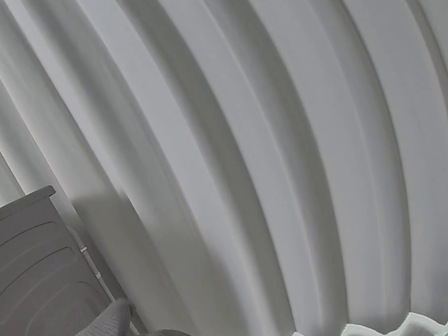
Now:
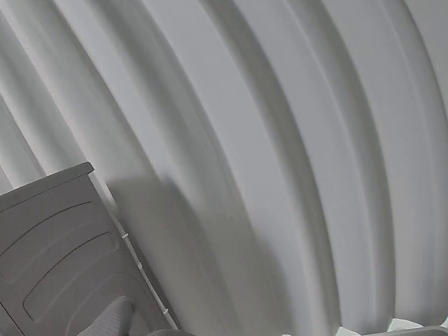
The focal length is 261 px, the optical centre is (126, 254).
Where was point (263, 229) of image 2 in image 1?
[211, 241]
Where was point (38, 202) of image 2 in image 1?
[3, 225]
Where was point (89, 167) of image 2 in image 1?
[51, 190]
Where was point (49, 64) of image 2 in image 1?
[19, 93]
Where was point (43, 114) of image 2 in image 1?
[17, 137]
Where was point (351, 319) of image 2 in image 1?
[303, 324]
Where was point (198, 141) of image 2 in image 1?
[148, 163]
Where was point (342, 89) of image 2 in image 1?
[275, 111]
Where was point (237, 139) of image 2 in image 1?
[182, 161]
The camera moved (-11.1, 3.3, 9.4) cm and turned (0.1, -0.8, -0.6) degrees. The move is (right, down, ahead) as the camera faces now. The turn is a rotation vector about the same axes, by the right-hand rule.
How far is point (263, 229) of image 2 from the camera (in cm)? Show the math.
Match in image 1: (211, 241)
Lens distortion: too large to triangulate
Estimated depth ≈ 67.4 cm
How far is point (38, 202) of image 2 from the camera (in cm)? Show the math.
Match in image 1: (3, 225)
Lens distortion: too large to triangulate
Estimated depth ≈ 50.3 cm
